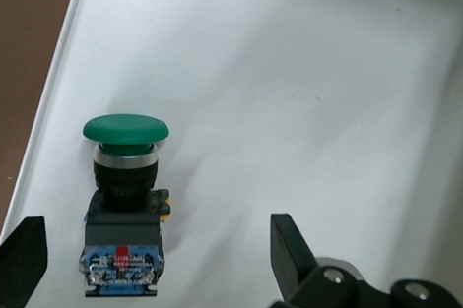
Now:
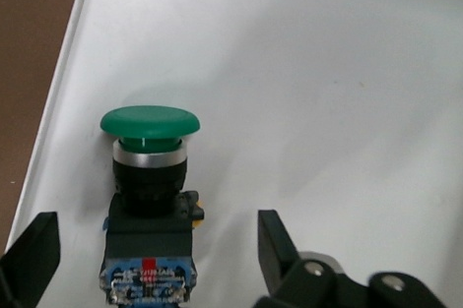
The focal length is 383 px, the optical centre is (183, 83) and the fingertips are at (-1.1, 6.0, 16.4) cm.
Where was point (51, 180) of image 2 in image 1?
[41, 178]
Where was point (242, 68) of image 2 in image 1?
[211, 82]
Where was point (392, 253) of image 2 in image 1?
[345, 250]
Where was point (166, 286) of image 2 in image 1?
[137, 270]
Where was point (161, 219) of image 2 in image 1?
[134, 213]
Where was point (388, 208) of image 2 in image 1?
[341, 208]
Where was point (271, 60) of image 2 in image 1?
[238, 76]
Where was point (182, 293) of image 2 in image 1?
[151, 277]
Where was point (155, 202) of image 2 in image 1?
[127, 198]
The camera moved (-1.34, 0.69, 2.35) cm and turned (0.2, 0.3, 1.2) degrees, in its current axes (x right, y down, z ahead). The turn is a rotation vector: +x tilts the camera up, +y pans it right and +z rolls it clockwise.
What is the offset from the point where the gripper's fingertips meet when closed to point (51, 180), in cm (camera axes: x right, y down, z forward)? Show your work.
Match in image 1: (41, 178)
Lens distortion: small, but the shift is too small to rely on once the turn is undone
Depth ~ 16.5 cm
Right of the camera = (x - centre x) * depth / focal length = (51 - 183) * 16.5 / 383 = -5.7 cm
Down from the camera = (y - centre y) * depth / focal length = (180 - 83) * 16.5 / 383 = 4.2 cm
From the fingertips = (right, down, depth) - fingertips = (-5.7, 4.2, 16.5) - (-1.1, 6.0, 16.4) = (-4.6, -1.8, 0.1) cm
Between the fingers? maybe
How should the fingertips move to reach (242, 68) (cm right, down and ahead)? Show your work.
Match in image 1: (211, 82)
Lens distortion: small
Corrected for the turn = (211, 82) rotated by (-0.2, -0.3, -1.2) degrees = (209, 83)
Disparity in x = 209 - 242 = -33 px
Pixels from centre = 209 - 183 = 26 px
Depth = (focal length * move right - pixels from centre * move ahead) / disparity = (383 * (-1.34) - 26 * 2.35) / (-33) = (-513.22 - 61.1) / (-33) = -574.32 / (-33) = 17.4 cm
Right of the camera = (x - centre x) * depth / focal length = (242 - 183) * 17.4 / 383 = 2.7 cm
Down from the camera = (y - centre y) * depth / focal length = (68 - 83) * 17.4 / 383 = -0.7 cm
From the fingertips = (right, down, depth) - fingertips = (2.7, -0.7, 17.4) - (-1.1, 6.0, 16.4) = (3.8, -6.7, 1.0) cm
Between the fingers? no
